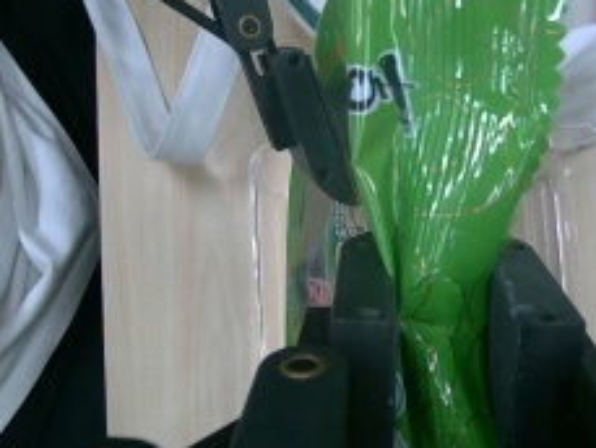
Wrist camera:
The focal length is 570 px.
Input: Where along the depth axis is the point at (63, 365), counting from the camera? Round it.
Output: approx. 42 cm
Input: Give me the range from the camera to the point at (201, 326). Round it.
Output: approx. 33 cm
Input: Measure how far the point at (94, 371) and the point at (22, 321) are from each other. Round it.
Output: approx. 6 cm
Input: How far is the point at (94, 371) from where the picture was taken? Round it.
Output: approx. 42 cm
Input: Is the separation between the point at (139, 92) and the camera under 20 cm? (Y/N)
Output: N
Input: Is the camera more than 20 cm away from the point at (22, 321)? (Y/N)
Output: Y
